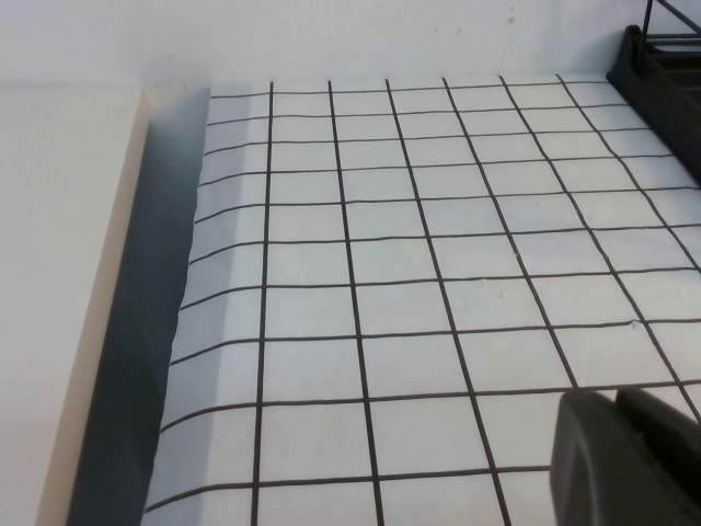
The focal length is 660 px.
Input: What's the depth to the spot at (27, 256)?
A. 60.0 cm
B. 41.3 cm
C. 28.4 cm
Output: B
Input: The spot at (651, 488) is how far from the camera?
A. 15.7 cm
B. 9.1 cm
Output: B
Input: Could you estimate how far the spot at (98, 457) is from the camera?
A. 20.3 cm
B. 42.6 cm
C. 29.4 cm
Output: B
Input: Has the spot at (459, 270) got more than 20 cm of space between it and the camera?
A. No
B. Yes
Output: B
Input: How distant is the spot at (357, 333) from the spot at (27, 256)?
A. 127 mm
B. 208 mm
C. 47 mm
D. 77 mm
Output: B
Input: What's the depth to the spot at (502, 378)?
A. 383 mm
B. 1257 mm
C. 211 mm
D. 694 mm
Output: A
